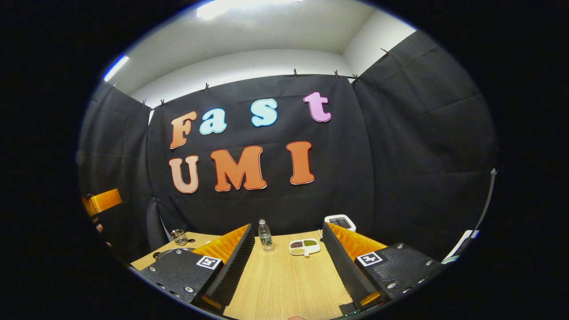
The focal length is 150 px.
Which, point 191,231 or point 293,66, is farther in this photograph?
point 293,66

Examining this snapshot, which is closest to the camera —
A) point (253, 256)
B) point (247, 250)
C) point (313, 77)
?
point (247, 250)

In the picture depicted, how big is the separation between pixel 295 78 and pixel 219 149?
91.8cm

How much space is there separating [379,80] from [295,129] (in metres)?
0.919

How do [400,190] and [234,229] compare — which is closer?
[400,190]

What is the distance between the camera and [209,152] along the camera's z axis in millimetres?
880

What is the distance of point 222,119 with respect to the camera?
36.21 inches

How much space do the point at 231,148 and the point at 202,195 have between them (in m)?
0.433

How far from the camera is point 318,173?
91.0cm

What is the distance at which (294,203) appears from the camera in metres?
0.881

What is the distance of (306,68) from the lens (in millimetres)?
1257

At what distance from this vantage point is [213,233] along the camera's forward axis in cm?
83.1

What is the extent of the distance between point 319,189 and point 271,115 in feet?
2.170

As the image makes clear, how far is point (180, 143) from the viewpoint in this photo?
83.1 centimetres

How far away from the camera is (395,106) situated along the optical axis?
2.365 ft

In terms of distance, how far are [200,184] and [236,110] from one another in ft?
2.140

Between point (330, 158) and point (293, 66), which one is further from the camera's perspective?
point (293, 66)

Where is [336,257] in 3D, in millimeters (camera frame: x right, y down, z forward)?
(43, 91, 90)

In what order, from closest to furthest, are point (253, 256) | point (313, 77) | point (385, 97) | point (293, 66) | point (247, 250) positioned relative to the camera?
1. point (247, 250)
2. point (253, 256)
3. point (385, 97)
4. point (313, 77)
5. point (293, 66)

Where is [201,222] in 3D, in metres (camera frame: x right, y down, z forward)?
(-0.623, 0.489, 0.830)

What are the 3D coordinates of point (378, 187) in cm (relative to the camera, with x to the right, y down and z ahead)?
(67.9, 19.7, 86.3)

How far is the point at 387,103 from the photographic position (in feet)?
2.588

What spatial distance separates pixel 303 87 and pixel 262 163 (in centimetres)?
77.9
